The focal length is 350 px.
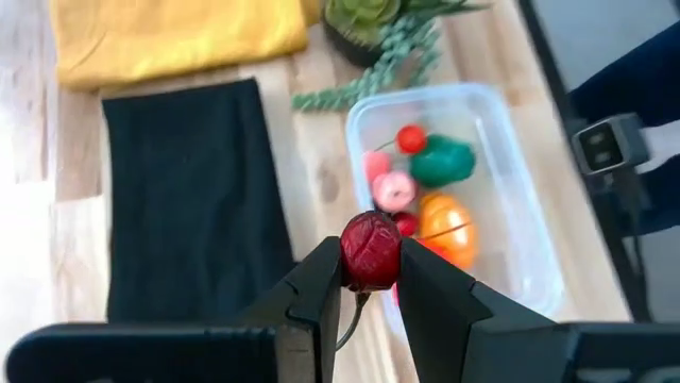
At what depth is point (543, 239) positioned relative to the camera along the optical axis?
0.237 m

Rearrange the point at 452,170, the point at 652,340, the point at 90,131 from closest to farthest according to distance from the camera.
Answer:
the point at 652,340 < the point at 452,170 < the point at 90,131

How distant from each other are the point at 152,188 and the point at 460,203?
265mm

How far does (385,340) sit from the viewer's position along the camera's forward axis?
0.947ft

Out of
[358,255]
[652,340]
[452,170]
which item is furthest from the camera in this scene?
[452,170]

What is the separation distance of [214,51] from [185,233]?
17.4cm

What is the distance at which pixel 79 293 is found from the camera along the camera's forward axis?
0.898 feet

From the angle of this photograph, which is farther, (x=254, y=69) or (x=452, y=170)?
(x=254, y=69)

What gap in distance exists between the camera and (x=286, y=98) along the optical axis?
0.334m

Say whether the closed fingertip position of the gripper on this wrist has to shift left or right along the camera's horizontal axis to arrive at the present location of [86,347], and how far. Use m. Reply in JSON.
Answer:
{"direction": "left", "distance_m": 0.036}

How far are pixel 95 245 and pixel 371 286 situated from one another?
28.6cm

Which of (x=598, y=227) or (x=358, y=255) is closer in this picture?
(x=358, y=255)

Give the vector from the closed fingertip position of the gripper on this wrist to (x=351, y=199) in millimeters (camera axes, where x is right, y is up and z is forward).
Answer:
(-2, 15, 207)

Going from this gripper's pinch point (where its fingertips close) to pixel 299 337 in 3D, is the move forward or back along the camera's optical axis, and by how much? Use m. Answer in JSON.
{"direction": "back", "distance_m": 0.063}

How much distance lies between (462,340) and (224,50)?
34.1 centimetres

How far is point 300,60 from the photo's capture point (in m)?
0.345

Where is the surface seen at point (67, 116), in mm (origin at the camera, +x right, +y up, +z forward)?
(-249, 71, 308)

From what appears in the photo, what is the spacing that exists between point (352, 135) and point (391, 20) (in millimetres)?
117

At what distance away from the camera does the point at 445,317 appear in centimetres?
6.8

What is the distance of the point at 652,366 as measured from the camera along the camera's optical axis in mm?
36

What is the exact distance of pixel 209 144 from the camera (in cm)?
30.3

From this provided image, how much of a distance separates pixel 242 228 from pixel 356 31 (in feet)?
0.623

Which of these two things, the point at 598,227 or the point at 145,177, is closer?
the point at 145,177

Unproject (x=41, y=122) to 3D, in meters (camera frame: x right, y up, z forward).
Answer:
(-0.268, 0.064, 0.305)

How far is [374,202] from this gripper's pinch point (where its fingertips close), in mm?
177

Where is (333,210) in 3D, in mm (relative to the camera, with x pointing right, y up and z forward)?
(-8, -14, 312)

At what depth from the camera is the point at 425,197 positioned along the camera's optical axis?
30.4 centimetres
